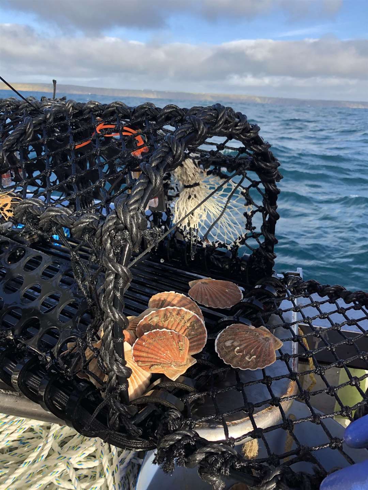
> Quick check: width of the white mesh bait net in cm? Round it.
roughly 16cm
> How far is the scallop shell @ (177, 325) from where the picture was taken in cm? Round it.
roughly 69cm
> Please tell me how long the scallop shell @ (177, 325) is. Give it in cm. Round it.
roughly 10cm
